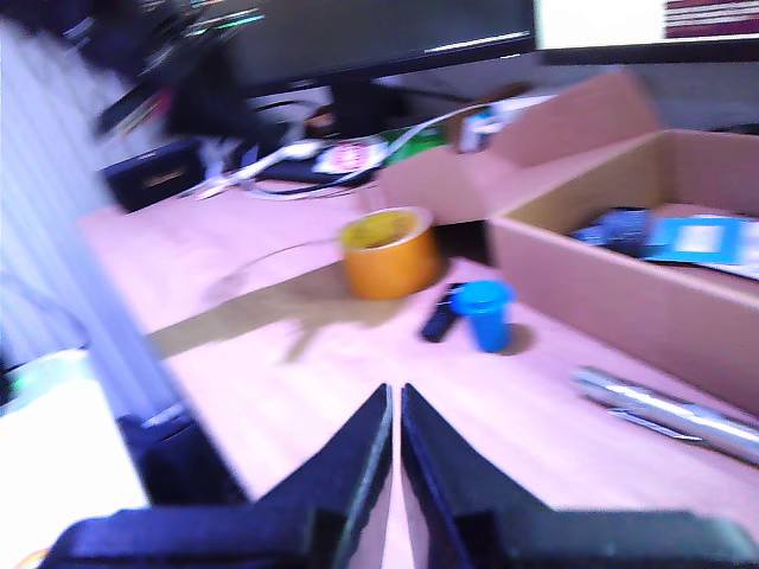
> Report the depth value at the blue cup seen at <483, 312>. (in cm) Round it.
approximately 35 cm
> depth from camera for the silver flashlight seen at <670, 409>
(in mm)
approximately 276 mm
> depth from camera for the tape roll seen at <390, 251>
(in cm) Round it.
approximately 44 cm
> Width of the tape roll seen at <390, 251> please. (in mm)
approximately 84 mm
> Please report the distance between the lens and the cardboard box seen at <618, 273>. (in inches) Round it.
approximately 12 in
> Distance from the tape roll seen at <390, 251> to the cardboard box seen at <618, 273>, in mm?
approximately 187 mm
